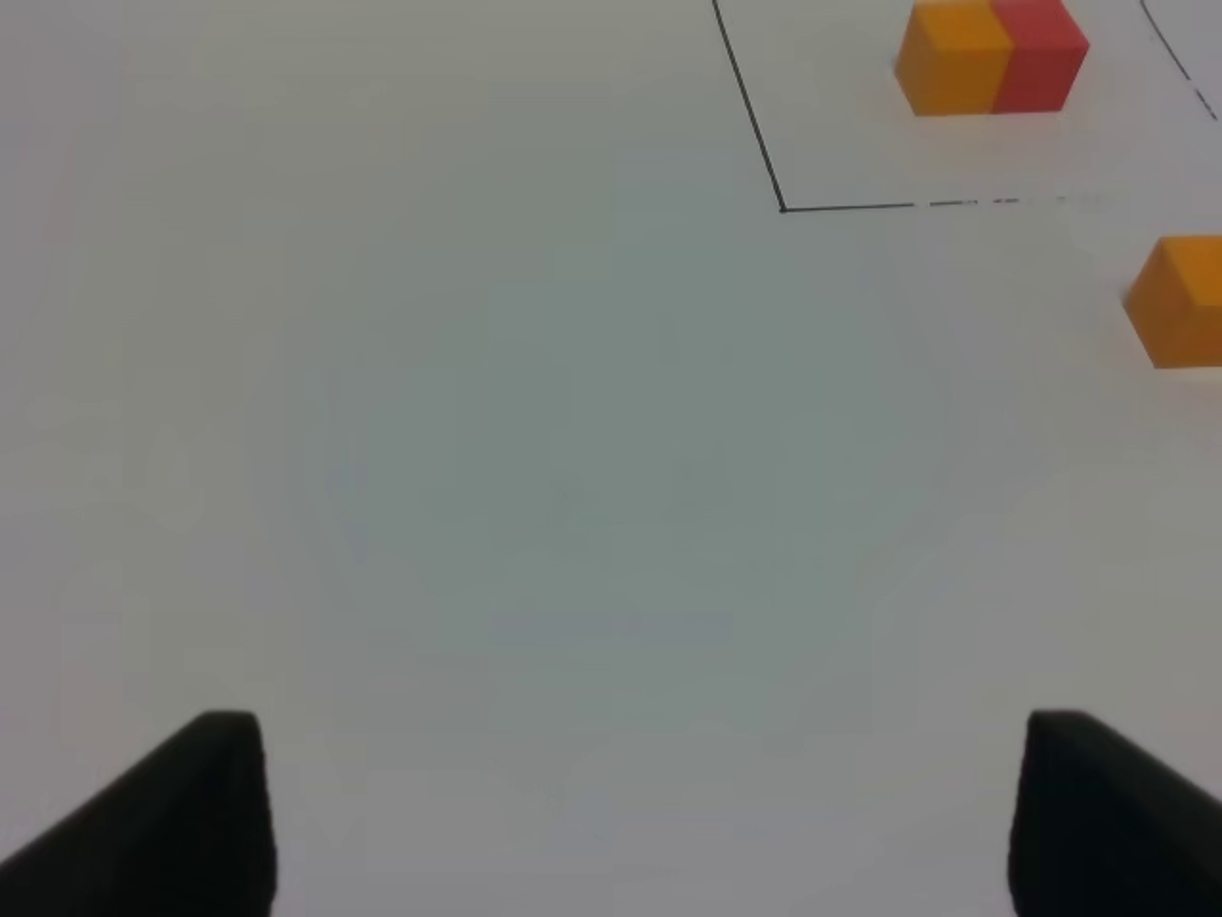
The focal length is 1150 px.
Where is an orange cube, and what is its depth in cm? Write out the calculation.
Location: (1173, 304)
Edges: (1173, 237), (1173, 365)
Span in pixels = 365 - 237 = 128 px
True span: about 5.1 cm
Depth = focal length * true span / span in pixels = 1150 * 5.1 / 128 = 45.8 cm
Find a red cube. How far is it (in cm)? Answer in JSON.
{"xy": [1051, 42], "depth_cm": 55.8}
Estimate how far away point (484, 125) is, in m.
0.542
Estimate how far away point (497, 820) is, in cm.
32.9
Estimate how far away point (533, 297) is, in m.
0.471
